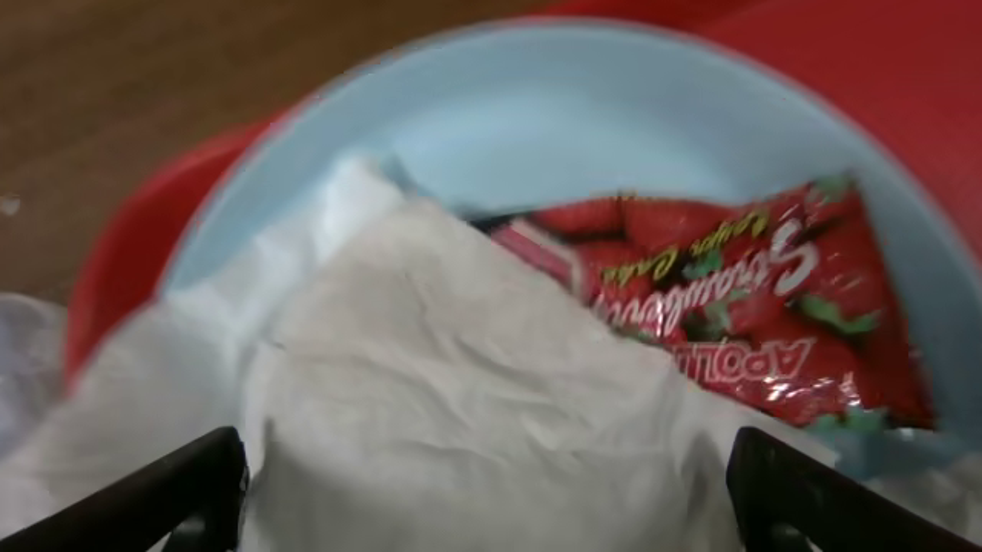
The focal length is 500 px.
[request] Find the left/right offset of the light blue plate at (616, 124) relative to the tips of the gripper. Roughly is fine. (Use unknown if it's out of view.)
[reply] 33 mm to the right, more or less.
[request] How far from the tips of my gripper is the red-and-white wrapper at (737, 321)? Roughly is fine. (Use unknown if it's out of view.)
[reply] Around 59 mm, I'd say.
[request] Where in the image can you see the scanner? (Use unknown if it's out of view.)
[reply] unknown
